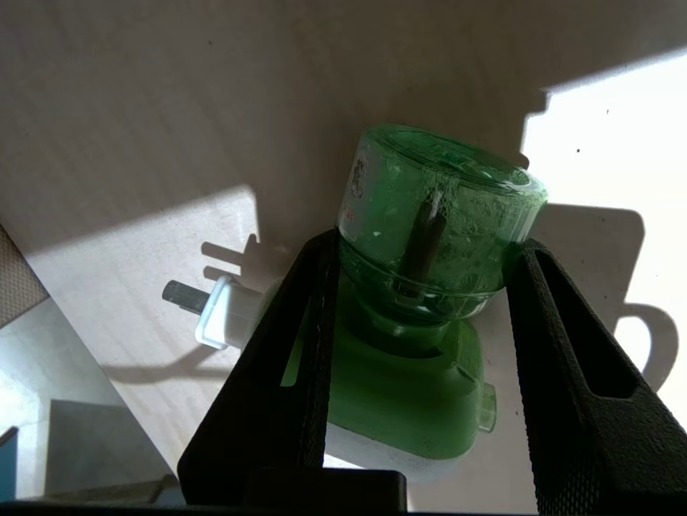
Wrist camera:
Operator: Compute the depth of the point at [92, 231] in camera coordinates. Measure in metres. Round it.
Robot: Around 0.17 m.
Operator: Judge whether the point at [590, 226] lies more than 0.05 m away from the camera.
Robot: Yes.
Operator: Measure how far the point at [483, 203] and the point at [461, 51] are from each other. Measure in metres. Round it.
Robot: Around 0.05 m.
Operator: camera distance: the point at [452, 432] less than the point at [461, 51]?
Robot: Yes.
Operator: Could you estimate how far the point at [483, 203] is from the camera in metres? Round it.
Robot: Around 0.09 m.
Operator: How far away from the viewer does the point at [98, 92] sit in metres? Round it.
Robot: Around 0.15 m.
